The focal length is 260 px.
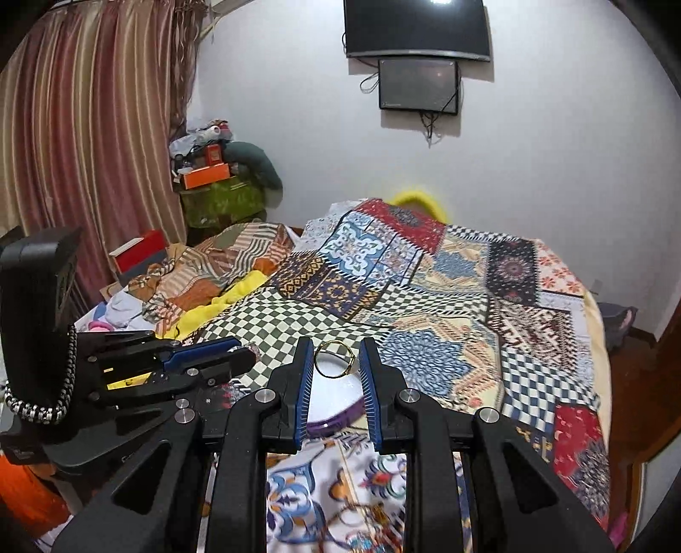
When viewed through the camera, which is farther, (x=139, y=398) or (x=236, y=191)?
(x=236, y=191)

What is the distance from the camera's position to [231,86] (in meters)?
1.42

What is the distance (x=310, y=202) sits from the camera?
1.65 m

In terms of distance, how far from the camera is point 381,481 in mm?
172

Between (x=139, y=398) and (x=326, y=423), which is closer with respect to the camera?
(x=139, y=398)

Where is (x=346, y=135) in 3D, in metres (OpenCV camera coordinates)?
(0.084, -0.817, 1.308)

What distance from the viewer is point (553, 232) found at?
3.259 feet

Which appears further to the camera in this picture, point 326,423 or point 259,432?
point 326,423

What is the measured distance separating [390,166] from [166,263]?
3.885 ft

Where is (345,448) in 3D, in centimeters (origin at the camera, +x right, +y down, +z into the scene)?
(1.3, 15.7, 21.3)

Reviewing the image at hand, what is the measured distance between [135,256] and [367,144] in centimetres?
130.6

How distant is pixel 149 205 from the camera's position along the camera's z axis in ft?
4.68

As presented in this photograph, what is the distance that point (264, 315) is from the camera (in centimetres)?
40.4

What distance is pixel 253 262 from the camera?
0.96 metres

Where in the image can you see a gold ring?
(335,359)

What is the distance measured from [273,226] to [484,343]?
0.94 metres

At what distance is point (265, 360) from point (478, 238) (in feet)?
2.18

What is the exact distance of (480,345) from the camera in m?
0.30
